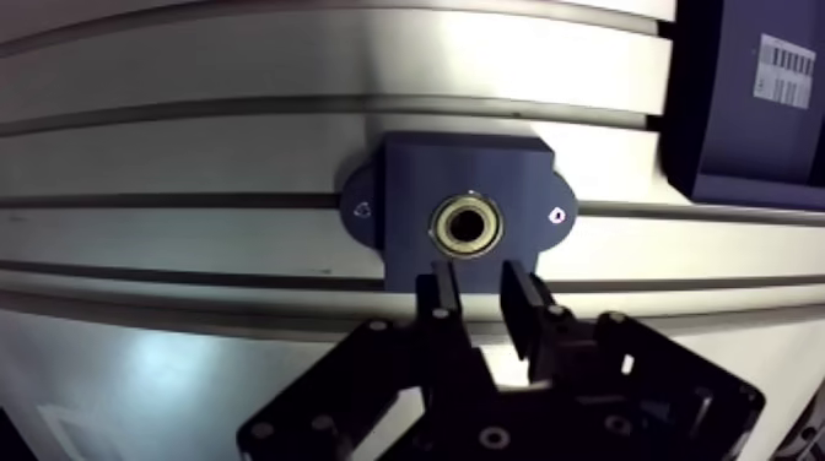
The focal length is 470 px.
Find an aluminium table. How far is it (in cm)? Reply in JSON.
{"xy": [184, 74], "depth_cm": 20.4}
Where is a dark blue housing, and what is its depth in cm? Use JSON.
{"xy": [405, 184], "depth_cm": 20.4}
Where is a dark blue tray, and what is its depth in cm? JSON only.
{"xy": [748, 98], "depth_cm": 19.5}
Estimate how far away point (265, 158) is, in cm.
22.5
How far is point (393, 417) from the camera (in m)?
0.294
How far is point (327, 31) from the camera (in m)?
0.197
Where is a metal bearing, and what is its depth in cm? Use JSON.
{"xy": [467, 223], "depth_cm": 21.4}
